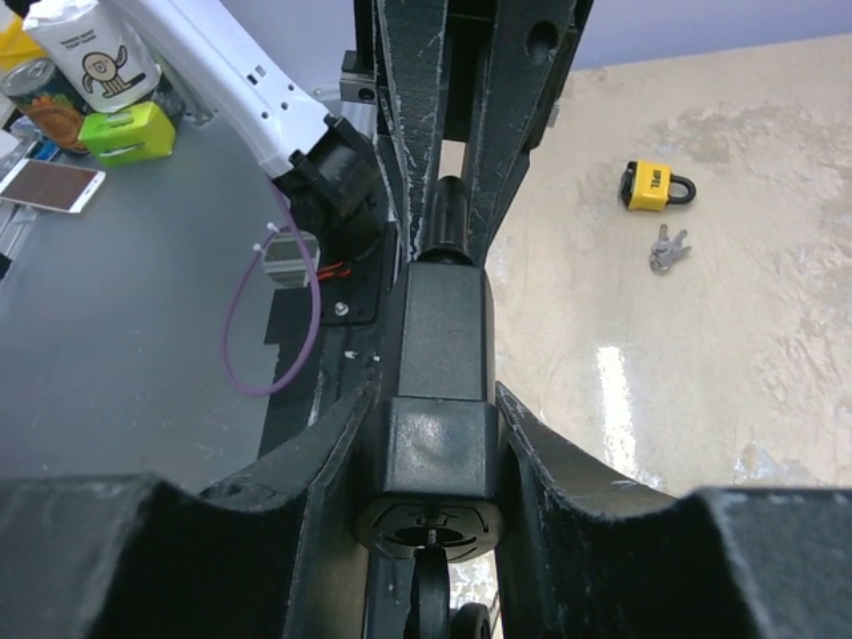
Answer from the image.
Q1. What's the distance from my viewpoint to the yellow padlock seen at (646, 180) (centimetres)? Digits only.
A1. 51.5

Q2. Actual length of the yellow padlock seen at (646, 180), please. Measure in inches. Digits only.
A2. 2.9

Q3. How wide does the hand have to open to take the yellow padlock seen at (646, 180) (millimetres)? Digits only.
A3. 47

